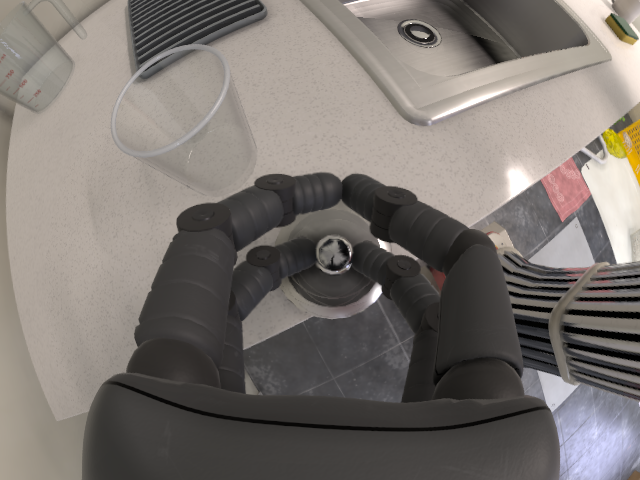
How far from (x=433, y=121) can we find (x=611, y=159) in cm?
214.4

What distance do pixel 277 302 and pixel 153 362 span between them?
16.2cm

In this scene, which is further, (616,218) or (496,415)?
(616,218)

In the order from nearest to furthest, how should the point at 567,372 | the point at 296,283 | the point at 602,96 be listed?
the point at 296,283
the point at 602,96
the point at 567,372

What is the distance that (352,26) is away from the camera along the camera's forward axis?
0.776 ft

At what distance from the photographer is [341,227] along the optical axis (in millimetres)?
157

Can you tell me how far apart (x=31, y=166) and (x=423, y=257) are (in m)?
0.459

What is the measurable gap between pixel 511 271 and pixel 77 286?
0.991 metres

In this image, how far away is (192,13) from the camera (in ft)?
0.789

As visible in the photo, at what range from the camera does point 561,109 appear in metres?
0.221

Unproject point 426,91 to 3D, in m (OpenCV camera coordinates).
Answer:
(0.096, -0.134, 0.221)

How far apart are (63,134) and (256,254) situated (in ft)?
1.118

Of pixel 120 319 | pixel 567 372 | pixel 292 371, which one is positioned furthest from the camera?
pixel 292 371

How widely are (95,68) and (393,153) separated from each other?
400 millimetres

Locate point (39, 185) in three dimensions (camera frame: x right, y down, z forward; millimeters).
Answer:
(-349, -68, 227)

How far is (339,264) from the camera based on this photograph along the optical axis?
0.135 metres

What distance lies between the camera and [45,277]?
0.687 feet

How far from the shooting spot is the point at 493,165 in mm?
212

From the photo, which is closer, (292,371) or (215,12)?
(215,12)

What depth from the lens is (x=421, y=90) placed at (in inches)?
8.72

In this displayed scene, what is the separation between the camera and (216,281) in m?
0.063

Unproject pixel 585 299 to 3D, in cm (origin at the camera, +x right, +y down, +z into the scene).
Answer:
(53.7, 12.0, 39.0)

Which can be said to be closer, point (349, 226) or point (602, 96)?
point (349, 226)
